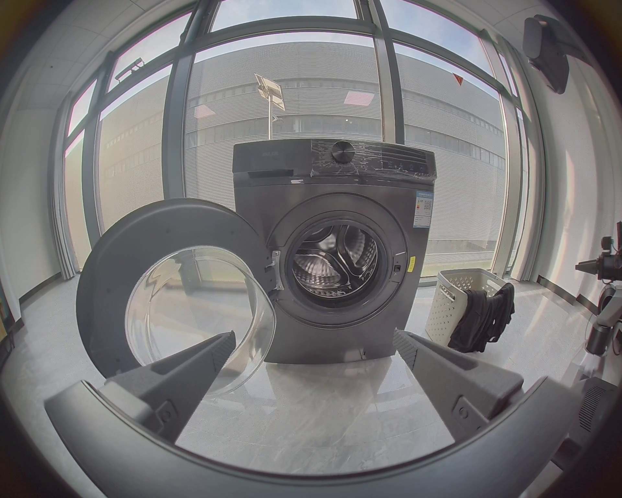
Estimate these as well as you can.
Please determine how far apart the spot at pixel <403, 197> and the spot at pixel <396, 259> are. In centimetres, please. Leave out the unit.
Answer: 19.3
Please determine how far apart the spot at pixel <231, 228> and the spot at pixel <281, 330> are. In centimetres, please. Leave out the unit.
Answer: 42.0
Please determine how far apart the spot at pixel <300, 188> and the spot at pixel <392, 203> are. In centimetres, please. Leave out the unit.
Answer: 25.8
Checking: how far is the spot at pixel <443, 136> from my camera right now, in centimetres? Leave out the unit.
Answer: 90.2
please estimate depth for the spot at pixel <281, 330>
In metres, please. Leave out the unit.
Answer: 0.568
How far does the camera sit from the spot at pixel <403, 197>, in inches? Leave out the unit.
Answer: 16.8
